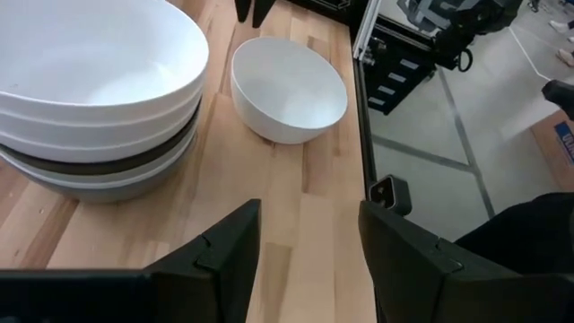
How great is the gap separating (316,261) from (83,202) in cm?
23.5

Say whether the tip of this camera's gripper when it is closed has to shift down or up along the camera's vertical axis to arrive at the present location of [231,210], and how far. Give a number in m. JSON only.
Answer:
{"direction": "down", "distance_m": 0.031}

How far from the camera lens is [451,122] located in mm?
2188

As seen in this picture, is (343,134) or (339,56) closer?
(343,134)

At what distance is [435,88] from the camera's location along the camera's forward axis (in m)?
2.363

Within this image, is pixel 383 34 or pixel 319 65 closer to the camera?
pixel 319 65

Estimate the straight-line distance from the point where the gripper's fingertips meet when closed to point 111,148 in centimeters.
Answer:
14.8

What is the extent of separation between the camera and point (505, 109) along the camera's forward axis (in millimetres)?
2647

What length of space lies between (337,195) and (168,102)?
24.8cm

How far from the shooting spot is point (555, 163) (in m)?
2.341

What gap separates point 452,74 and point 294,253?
9.461 feet

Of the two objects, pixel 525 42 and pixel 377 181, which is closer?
pixel 377 181

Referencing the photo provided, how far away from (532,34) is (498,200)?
3706 millimetres

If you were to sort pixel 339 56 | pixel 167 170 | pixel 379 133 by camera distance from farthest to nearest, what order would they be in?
pixel 379 133, pixel 339 56, pixel 167 170

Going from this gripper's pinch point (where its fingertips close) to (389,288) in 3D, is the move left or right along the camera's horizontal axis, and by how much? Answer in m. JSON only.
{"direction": "right", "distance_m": 0.019}

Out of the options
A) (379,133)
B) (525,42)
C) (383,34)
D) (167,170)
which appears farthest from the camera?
(525,42)

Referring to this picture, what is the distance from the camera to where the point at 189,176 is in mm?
313

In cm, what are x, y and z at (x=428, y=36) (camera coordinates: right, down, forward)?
(33.3, -30.4, 68.8)

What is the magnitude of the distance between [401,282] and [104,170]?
0.204m

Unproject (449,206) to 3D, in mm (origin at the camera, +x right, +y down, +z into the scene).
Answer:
(951, 253, 1706)

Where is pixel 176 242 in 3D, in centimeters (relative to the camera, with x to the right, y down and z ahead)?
(-10.7, 7.5, 27.5)

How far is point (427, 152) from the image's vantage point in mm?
1895

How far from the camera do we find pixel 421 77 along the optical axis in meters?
0.689

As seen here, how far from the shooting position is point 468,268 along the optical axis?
0.060 m

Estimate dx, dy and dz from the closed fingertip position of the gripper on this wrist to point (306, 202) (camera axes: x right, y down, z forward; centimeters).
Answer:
(1.1, 2.7, 24.1)

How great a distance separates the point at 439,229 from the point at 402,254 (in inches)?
68.23

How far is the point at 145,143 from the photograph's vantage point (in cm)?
19.7
